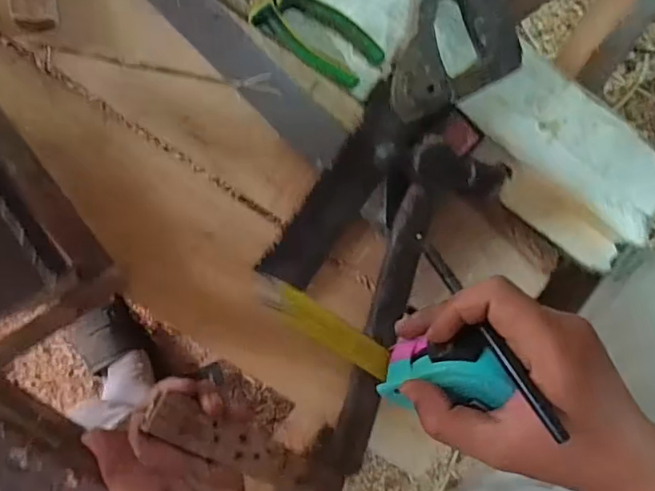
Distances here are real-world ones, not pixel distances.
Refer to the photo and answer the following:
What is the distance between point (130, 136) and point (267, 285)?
6.48 inches

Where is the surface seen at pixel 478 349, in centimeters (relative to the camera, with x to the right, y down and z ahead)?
(8.3, 5.7, 29.4)

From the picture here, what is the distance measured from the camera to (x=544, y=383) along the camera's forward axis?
26.7cm

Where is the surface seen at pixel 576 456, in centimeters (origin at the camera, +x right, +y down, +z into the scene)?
(12.4, 10.5, 26.9)

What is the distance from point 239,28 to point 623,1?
0.403m

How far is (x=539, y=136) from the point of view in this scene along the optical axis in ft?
1.565

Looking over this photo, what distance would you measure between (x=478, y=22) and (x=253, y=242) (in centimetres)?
26.6

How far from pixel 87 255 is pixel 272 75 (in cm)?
20.3

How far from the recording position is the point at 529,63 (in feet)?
1.544

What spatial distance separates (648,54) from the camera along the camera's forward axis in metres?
1.066

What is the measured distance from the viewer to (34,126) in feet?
1.383

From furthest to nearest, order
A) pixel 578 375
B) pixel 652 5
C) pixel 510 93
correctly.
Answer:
pixel 652 5
pixel 510 93
pixel 578 375

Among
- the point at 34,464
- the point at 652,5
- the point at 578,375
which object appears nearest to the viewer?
the point at 578,375

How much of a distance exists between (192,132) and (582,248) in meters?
0.361

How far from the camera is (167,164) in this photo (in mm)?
438

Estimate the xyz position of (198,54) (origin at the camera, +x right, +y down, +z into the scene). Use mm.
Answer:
(-106, -156, 436)

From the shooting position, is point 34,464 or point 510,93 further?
point 510,93

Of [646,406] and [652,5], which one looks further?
[652,5]

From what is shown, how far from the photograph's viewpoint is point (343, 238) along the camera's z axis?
1.492 ft

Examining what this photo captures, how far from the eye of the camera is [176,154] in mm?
438

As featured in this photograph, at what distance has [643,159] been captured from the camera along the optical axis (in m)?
0.484

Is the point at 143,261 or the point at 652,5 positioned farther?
the point at 652,5

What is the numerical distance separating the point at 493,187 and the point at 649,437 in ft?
0.708
